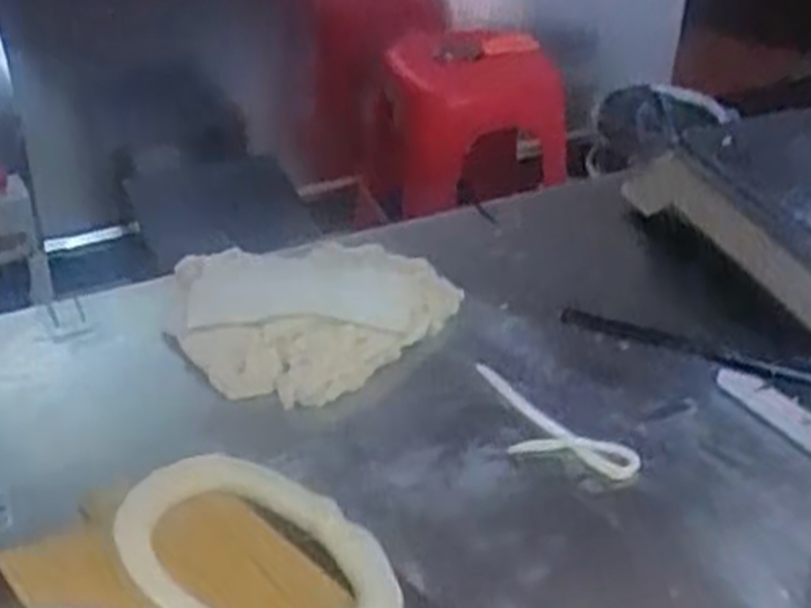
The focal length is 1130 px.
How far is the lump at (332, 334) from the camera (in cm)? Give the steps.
Opposite edges: (169, 310), (459, 310)
True span ≈ 23.3 cm
Span in pixels = 459 − 169 = 290 px
Distance from the camera = focal length × true span ÷ span in pixels = 1130 × 23.3 ÷ 290 = 90.8 cm
